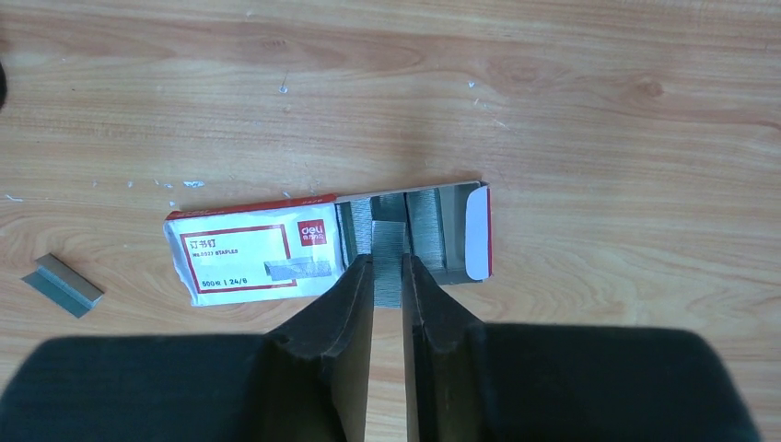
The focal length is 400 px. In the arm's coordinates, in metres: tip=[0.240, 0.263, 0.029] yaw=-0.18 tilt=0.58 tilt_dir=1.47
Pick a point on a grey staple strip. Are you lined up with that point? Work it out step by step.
Grey staple strip: at (390, 249)
Where the gripper would land: (375, 249)
Error right in the picture ≈ 0.008 m
Error up in the picture ≈ 0.007 m
Picture right, in the arm's axes = (cos(yaw), sin(yaw)) = (cos(-0.18), sin(-0.18)) = (0.984, -0.179)
Picture up, in the arm's axes = (-sin(yaw), cos(yaw)) = (0.179, 0.984)
Move = error right * picture right + error up * picture up = 0.008 * (0.984, -0.179) + 0.007 * (0.179, 0.984) = (0.009, 0.005) m
Target = tip + move = (0.240, 0.263) + (0.009, 0.005) = (0.249, 0.268) m
Length of the move = sqrt(0.009^2 + 0.005^2) = 0.010 m
Lined up (within 0.02 m)? 0.010 < 0.02, so yes
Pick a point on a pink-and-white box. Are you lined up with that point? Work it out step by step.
Pink-and-white box: at (250, 258)
Where the gripper would land: (375, 249)
Error right in the picture ≈ -0.047 m
Error up in the picture ≈ 0.002 m
Picture right, in the arm's axes = (cos(yaw), sin(yaw)) = (cos(-0.18), sin(-0.18)) = (0.984, -0.179)
Picture up, in the arm's axes = (-sin(yaw), cos(yaw)) = (0.179, 0.984)
Move = error right * picture right + error up * picture up = -0.047 * (0.984, -0.179) + 0.002 * (0.179, 0.984) = (-0.046, 0.010) m
Target = tip + move = (0.240, 0.263) + (-0.046, 0.010) = (0.194, 0.273) m
Length of the move = sqrt((-0.046)^2 + 0.010^2) = 0.047 m
Lined up (within 0.02 m)? 0.047 >= 0.02, so no
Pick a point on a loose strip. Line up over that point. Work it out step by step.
Loose strip: at (64, 284)
Where the gripper would land: (375, 249)
Error right in the picture ≈ -0.137 m
Error up in the picture ≈ -0.015 m
Picture right, in the arm's axes = (cos(yaw), sin(yaw)) = (cos(-0.18), sin(-0.18)) = (0.984, -0.179)
Picture up, in the arm's axes = (-sin(yaw), cos(yaw)) = (0.179, 0.984)
Move = error right * picture right + error up * picture up = -0.137 * (0.984, -0.179) + (-0.015) * (0.179, 0.984) = (-0.137, 0.010) m
Target = tip + move = (0.240, 0.263) + (-0.137, 0.010) = (0.103, 0.273) m
Length of the move = sqrt((-0.137)^2 + 0.010^2) = 0.137 m
Already lined up (within 0.02 m)? 0.137 >= 0.02, so no
